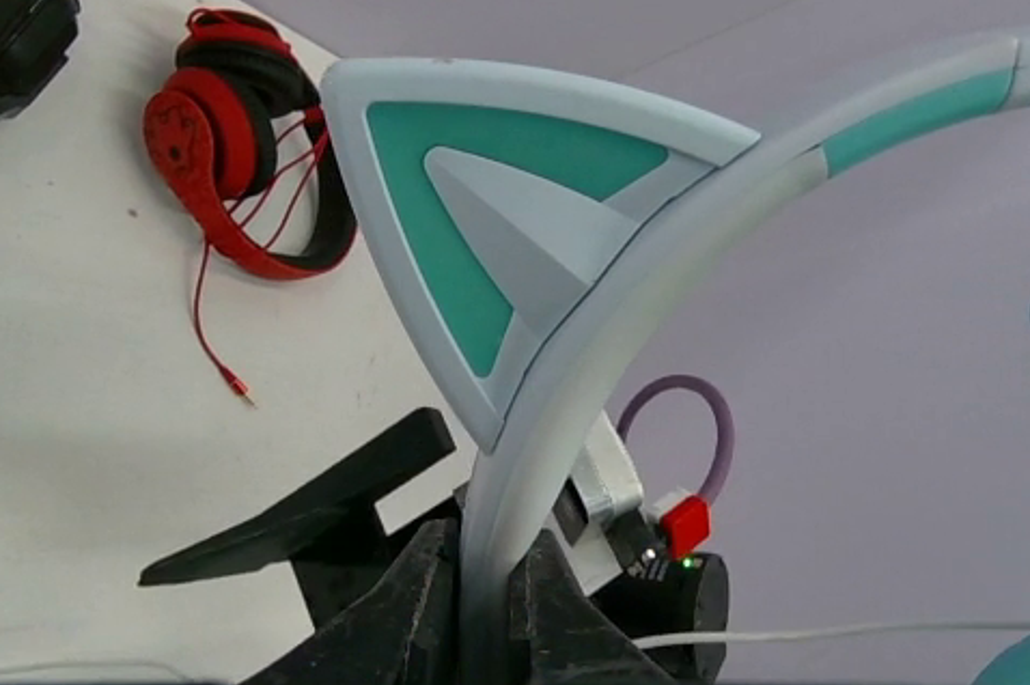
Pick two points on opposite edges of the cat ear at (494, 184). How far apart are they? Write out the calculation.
Real size ≈ 4.0 cm
Edge pixels: (351, 61), (600, 275)
Apparent size = √((600 - 351)² + (275 - 61)²) = 328 px
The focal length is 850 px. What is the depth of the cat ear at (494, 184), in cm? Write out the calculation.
Depth = focal length · real size / apparent size = 850 · 4.0 / 328 = 10.4 cm
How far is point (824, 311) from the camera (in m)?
0.777
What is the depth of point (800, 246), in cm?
79.0
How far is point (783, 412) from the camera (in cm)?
79.4
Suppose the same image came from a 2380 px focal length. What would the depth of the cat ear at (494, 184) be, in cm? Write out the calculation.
Depth = focal length · real size / apparent size = 2380 · 4.0 / 328 = 29.0 cm
